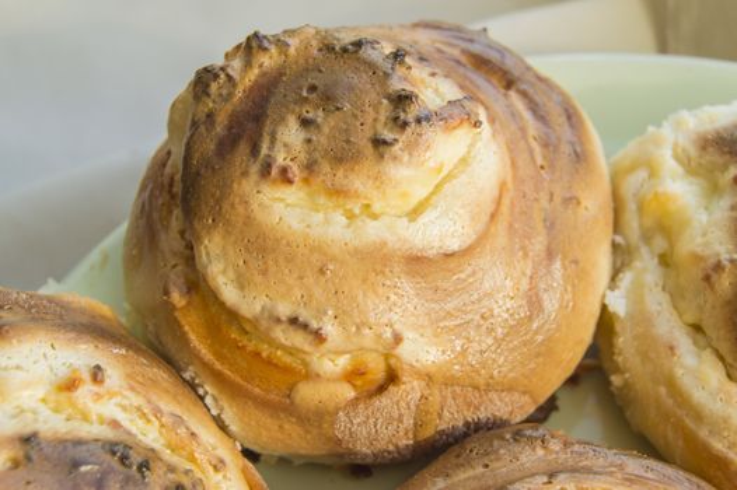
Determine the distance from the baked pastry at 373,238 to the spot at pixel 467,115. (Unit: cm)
2.9 centimetres

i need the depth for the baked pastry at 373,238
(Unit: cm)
26.4 centimetres

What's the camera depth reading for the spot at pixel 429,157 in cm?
26.6 centimetres

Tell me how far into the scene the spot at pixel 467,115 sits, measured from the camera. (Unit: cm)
27.0 centimetres

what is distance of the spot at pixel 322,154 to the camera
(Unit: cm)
26.4 centimetres

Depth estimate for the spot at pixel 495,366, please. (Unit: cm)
27.8 centimetres

